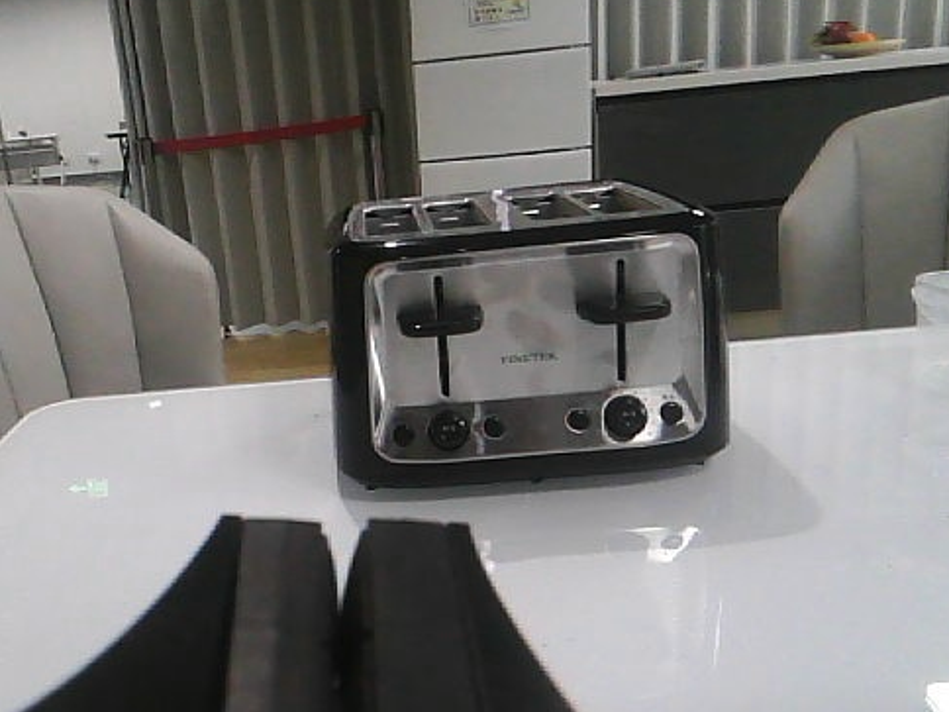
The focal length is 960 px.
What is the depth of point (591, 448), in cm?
62.8
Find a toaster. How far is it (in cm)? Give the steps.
Position in the image: (528, 334)
Opposite edges: (331, 345), (722, 319)
Size in the image = √((722 - 331)² + (345 - 319)²) = 392 px
Physical size ≈ 24.9 cm
Depth = focal length · physical size / size in the image = 960 · 24.9 / 392 = 61.0 cm
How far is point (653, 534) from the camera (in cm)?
57.2
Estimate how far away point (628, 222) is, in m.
0.608
